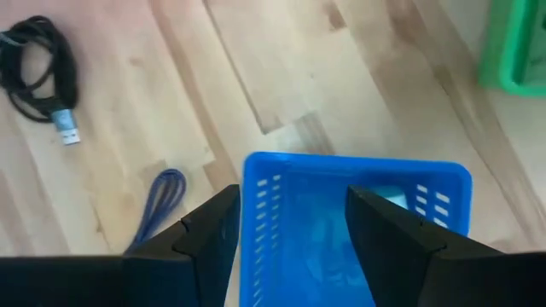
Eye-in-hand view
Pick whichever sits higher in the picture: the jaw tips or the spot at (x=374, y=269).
The jaw tips.
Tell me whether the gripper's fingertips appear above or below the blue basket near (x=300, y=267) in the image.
Above.
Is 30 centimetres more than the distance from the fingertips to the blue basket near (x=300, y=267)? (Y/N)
Y.
